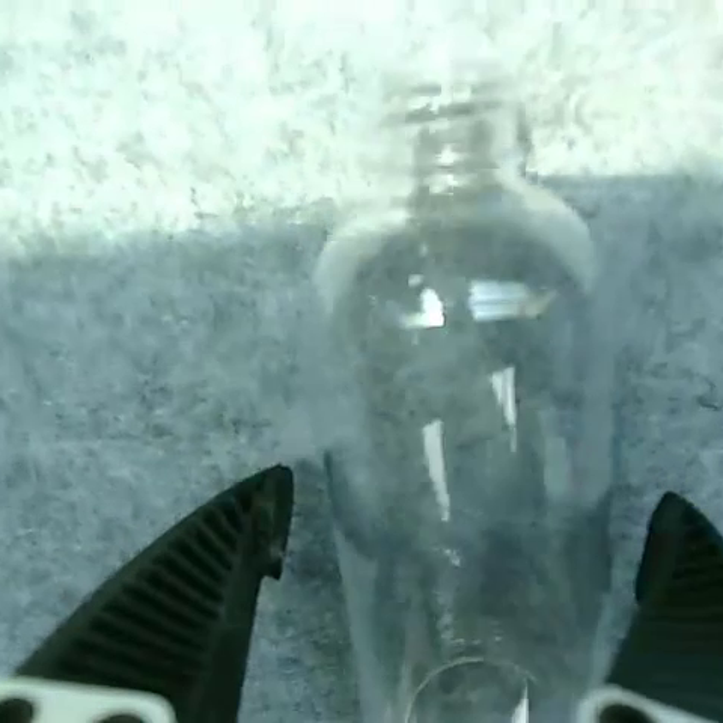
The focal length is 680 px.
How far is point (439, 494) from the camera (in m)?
0.12
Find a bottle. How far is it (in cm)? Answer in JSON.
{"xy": [461, 282], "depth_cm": 10.5}
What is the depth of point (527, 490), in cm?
11.7
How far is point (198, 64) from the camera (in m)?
0.10
